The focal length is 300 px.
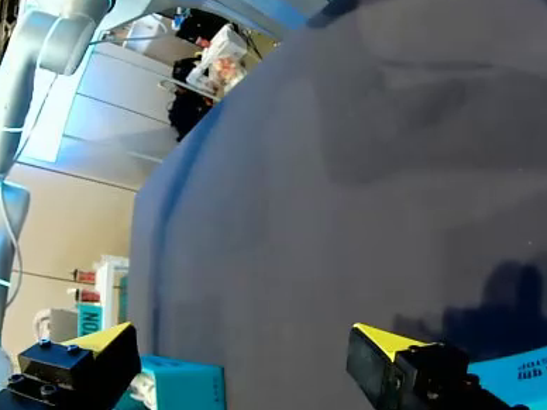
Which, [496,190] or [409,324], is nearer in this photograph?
[496,190]

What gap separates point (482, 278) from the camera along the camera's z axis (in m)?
0.239

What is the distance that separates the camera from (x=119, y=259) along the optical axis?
1722 millimetres

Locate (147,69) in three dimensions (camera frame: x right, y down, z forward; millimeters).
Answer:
(-1243, -1393, 2608)

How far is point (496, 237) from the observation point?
23.7 cm

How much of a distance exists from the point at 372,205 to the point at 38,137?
6.901 ft

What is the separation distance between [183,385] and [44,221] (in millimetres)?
2048

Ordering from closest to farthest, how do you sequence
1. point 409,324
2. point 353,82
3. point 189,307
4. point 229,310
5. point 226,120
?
point 409,324 < point 353,82 < point 229,310 < point 189,307 < point 226,120

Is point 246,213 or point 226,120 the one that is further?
point 226,120

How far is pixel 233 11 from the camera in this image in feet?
2.705

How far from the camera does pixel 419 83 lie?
33.7 centimetres

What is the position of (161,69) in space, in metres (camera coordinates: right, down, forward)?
(-1.167, -1.472, 2.806)

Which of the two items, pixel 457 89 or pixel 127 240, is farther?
pixel 127 240

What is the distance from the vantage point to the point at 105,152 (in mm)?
2150

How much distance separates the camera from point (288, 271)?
443mm

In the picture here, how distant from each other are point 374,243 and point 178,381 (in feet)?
1.278

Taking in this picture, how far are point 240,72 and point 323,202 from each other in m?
2.254

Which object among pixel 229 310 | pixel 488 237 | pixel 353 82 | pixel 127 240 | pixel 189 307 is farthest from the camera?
pixel 127 240

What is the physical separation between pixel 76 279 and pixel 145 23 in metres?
2.806

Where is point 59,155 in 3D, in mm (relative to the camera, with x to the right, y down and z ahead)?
(-1654, -410, 1876)

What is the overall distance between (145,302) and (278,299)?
604mm

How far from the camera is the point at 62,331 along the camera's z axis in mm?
1379

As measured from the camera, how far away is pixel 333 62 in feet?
1.526
